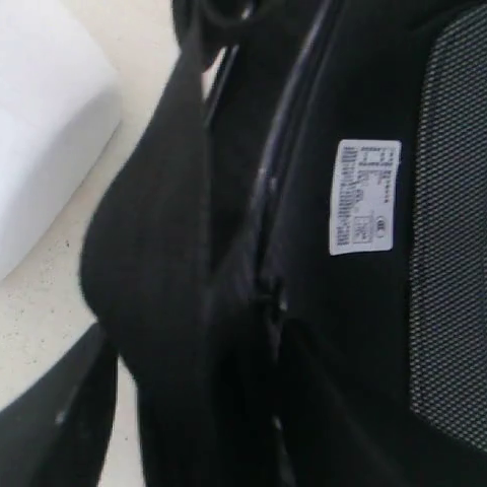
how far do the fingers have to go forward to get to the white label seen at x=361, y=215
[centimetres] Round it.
About 7 centimetres along the axis.
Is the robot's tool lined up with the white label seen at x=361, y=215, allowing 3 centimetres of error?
Nope
